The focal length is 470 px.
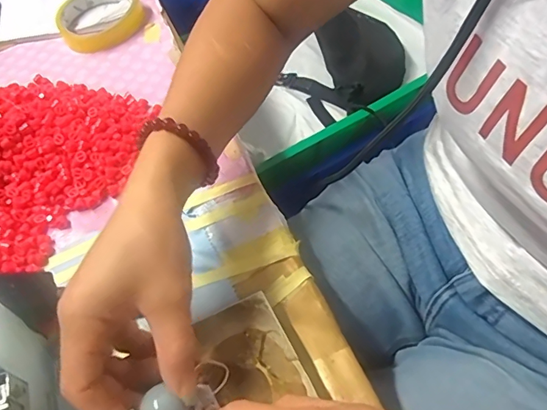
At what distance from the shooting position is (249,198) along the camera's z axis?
1.211ft

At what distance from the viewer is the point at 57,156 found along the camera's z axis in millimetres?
385

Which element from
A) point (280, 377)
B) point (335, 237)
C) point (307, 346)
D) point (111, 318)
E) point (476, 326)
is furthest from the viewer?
point (335, 237)

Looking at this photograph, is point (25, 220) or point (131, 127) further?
point (131, 127)

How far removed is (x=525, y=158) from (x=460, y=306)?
170 millimetres

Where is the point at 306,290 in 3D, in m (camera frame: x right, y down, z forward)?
(0.021, 0.058, 0.325)

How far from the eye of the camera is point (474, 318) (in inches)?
14.09

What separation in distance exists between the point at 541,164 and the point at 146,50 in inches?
15.71

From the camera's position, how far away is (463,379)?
0.345 m

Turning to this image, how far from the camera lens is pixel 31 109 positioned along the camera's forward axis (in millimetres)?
408

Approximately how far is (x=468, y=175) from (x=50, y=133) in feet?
1.104

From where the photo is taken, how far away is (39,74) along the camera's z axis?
1.572 feet

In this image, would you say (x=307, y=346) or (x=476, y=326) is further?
(x=476, y=326)

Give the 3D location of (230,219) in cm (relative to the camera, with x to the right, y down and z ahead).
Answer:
(-3.4, 1.0, 36.0)

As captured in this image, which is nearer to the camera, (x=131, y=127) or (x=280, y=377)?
(x=280, y=377)

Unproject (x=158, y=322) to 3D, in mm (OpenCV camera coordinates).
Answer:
(-56, 56, 226)

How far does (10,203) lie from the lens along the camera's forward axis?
1.223ft

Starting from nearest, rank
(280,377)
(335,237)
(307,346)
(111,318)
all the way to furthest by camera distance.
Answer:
(111,318)
(280,377)
(307,346)
(335,237)

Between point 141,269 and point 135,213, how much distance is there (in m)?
0.033

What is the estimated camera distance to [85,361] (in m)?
0.217

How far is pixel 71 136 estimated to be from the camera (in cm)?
39.0

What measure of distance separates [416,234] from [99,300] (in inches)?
10.72

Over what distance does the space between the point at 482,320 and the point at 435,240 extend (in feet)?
0.225
